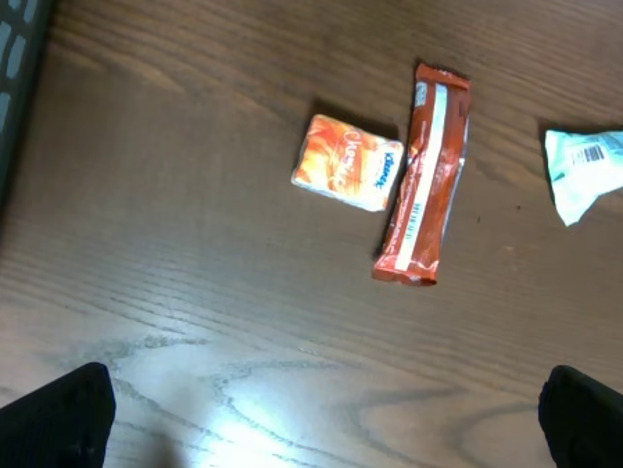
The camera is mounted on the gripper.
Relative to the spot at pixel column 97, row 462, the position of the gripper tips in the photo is higher.
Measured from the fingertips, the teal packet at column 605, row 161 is 36.4 cm away.
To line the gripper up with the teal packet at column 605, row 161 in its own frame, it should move 22.8 cm to the right and 3.7 cm down.
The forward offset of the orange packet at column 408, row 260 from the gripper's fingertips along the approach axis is 23.3 cm.
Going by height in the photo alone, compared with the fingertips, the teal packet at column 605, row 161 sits higher.
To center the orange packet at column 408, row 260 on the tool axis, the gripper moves 6.5 cm to the right and 10.1 cm down.
